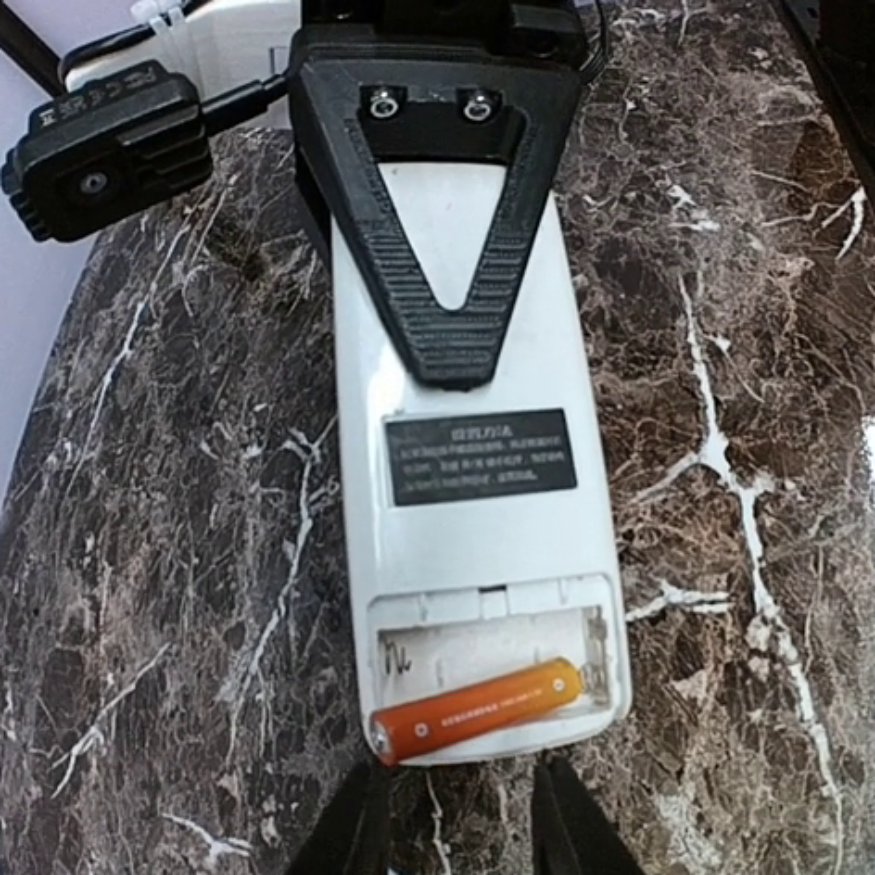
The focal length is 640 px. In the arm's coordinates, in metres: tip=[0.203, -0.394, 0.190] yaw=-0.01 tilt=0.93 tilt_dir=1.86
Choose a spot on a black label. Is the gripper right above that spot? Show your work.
Black label: pixel (492, 455)
Spot straight below the gripper: (615, 747)
Error right in the picture: about 0.004 m
Error up in the picture: about 0.061 m
Picture right, in the arm's axes = (cos(yaw), sin(yaw)) = (cos(-0.01), sin(-0.01)) = (1.000, -0.010)
Picture up, in the arm's axes = (-sin(yaw), cos(yaw)) = (0.010, 1.000)
Move = error right * picture right + error up * picture up = 0.004 * (1.000, -0.010) + 0.061 * (0.010, 1.000) = (0.005, 0.061) m
Goal = tip + move = (0.203, -0.394) + (0.005, 0.061) = (0.208, -0.333) m
Length of the move = sqrt(0.005^2 + 0.061^2) = 0.061 m
Lined up (within 0.02 m)? 0.061 >= 0.02, so no
